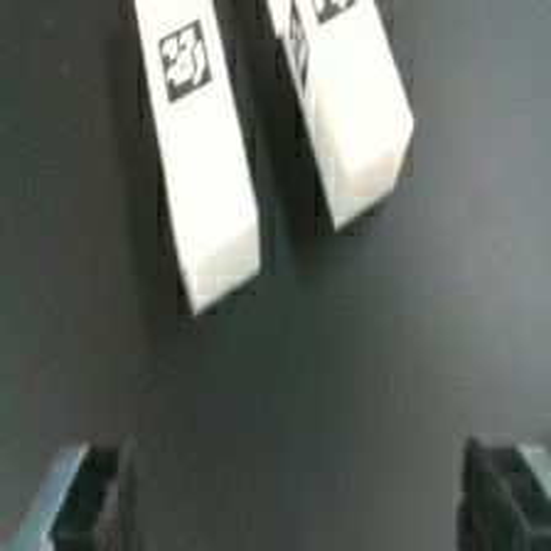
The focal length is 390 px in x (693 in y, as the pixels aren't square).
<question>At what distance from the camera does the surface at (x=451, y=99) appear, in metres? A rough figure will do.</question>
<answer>0.19 metres</answer>
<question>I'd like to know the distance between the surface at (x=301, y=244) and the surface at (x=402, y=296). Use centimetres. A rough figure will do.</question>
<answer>5 centimetres</answer>
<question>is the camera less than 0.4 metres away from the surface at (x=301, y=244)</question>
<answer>yes</answer>
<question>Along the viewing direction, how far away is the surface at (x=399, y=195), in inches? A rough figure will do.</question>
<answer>7 inches</answer>
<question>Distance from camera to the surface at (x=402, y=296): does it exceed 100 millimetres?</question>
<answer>yes</answer>
